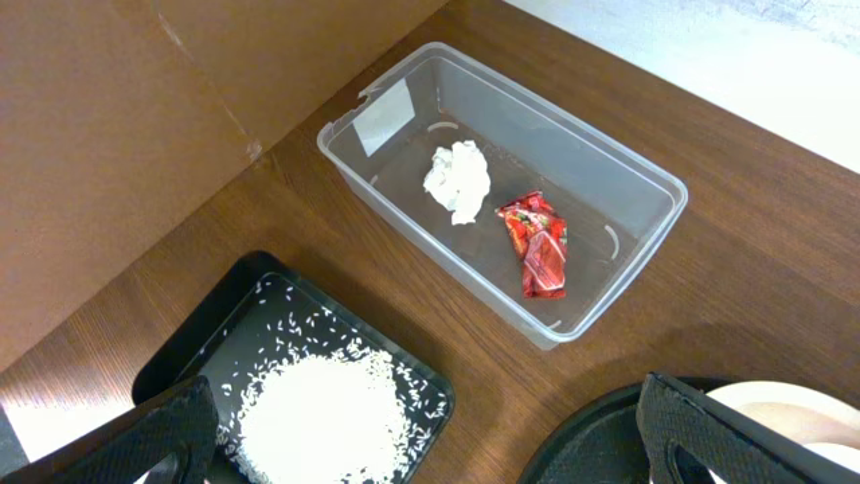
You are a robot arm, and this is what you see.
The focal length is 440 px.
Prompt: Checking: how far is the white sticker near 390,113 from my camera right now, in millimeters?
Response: 502 mm

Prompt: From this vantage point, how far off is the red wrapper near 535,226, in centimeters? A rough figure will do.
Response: 45 cm

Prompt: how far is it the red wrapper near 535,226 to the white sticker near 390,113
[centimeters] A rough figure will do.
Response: 21 cm

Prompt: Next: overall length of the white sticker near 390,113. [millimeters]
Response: 78 mm

